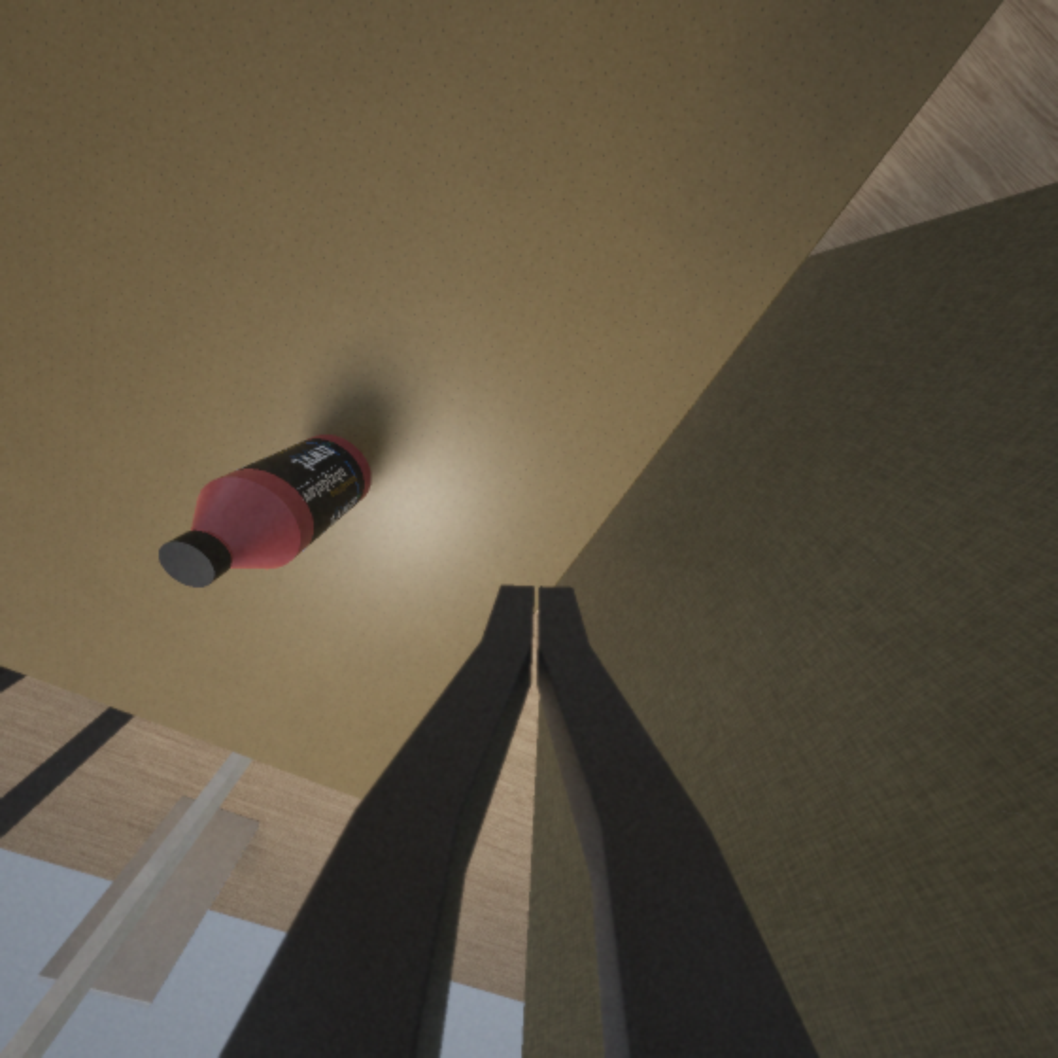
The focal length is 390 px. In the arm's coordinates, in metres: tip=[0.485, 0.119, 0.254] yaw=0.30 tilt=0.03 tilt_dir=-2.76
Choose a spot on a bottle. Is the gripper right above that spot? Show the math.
Bottle: at (269, 511)
Where the gripper would land: (550, 414)
Offset right in the image ≈ -0.172 m
Offset up in the image ≈ -0.041 m
Image right, in the arm's axes = (cos(yaw), sin(yaw)) = (cos(0.30), sin(0.30)) = (0.955, 0.296)
Image up, in the arm's axes = (-sin(yaw), cos(yaw)) = (-0.296, 0.955)
Move = offset right * image right + offset up * image up = -0.172 * (0.955, 0.296) + (-0.041) * (-0.296, 0.955) = (-0.152, -0.090) m
New position = tip + move = (0.485, 0.119) + (-0.152, -0.090) = (0.333, 0.029) m
Distance to move = sqrt((-0.152)^2 + (-0.090)^2) = 0.177 m
Lined up (within 0.02 m)? 0.177 >= 0.02, so no
